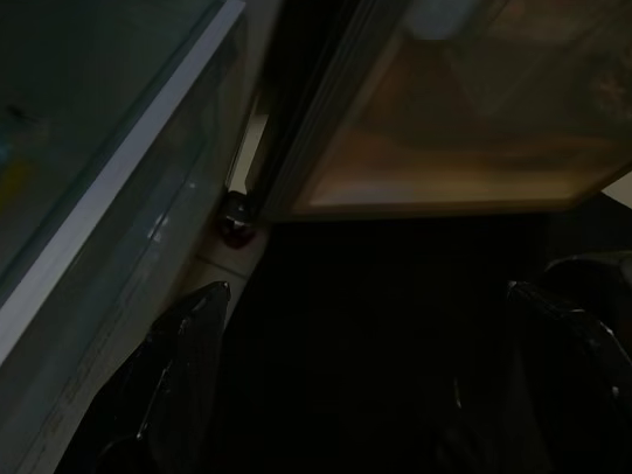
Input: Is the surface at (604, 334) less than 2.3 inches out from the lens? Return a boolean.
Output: false
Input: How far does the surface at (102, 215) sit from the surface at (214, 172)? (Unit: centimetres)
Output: Best guess: 24.2 centimetres.
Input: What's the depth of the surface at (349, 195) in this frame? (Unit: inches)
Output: That's 20.7 inches.
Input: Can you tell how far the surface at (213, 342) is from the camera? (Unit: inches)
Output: I'd estimate 4.0 inches.
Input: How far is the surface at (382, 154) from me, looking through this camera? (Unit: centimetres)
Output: Close to 46.9 centimetres.
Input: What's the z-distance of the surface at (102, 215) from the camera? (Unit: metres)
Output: Roughly 0.233 metres.
